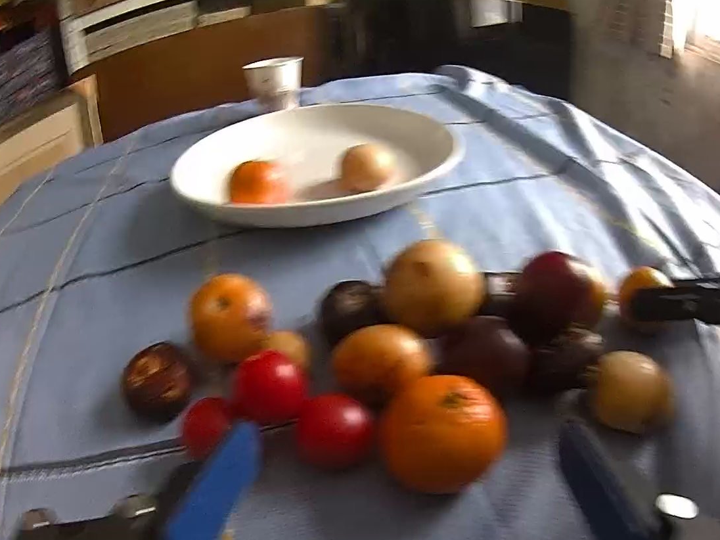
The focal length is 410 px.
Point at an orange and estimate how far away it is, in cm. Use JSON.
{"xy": [442, 432], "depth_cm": 13.3}
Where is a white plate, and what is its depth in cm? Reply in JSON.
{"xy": [311, 138], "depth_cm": 40.6}
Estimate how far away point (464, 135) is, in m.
0.441
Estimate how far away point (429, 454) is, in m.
0.132
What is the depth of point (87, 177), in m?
0.400
